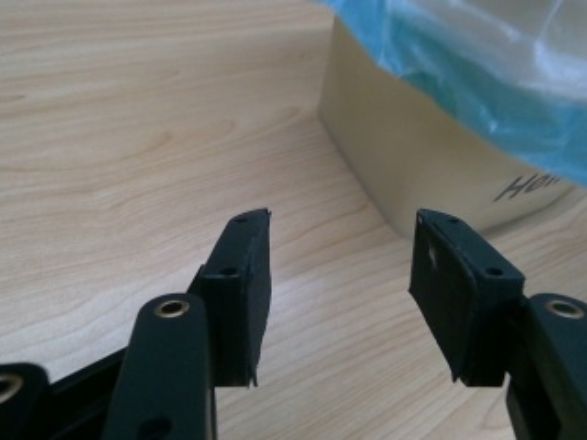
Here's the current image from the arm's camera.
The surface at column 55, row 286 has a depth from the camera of 18.6 cm.
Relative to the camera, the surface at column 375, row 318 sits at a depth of 20.2 cm.
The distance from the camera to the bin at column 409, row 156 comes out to 20.4 cm.
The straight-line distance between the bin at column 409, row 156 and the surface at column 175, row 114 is 15.5 cm.
